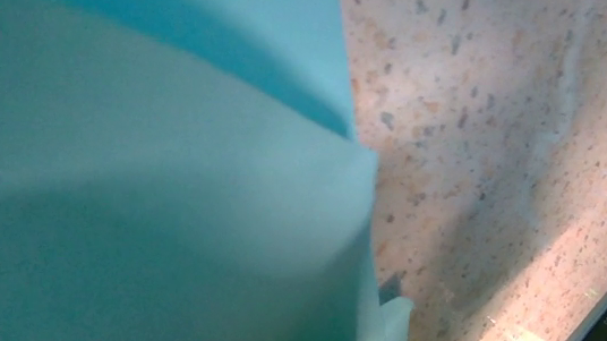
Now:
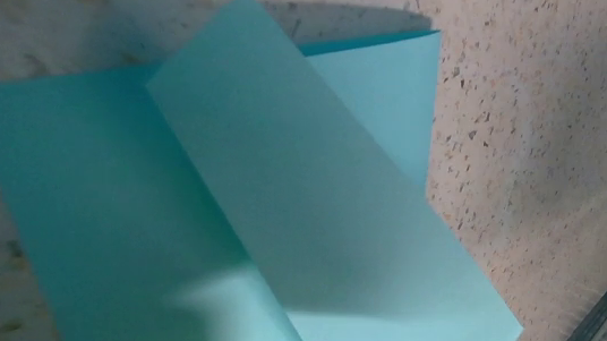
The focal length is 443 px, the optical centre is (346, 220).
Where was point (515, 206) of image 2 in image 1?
[571, 79]
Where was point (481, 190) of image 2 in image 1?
[502, 51]
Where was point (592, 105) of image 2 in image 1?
out of view
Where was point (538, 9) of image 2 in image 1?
out of view
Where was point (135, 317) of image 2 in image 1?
out of view
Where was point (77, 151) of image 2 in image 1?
out of view
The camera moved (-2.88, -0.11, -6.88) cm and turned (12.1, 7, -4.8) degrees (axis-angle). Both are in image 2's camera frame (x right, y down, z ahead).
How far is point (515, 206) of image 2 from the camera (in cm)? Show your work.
Same point in image 1: (571, 79)
Lens distortion: small
Corrected for the turn = (571, 79) rotated by (-12.1, -7, 4.8) degrees = (506, 197)
Disparity in x = 506 - 515 = -9 px, too small to triangulate
Depth by eye ~ 19.9 cm
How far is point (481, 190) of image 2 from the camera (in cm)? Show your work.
Same point in image 1: (502, 51)
Lens distortion: small
Corrected for the turn = (502, 51) rotated by (-12.1, -7, 4.8) degrees = (446, 166)
Disparity in x = 446 - 481 = -35 px
Pixels from centre = 446 - 346 = 100 px
Depth = (focal length * move right - pixels from centre * move ahead) / disparity = (443 * (-2.88) - 100 * (-6.88)) / (-35) = (-1275.84 - (-688)) / (-35) = -587.84 / (-35) = 16.8 cm
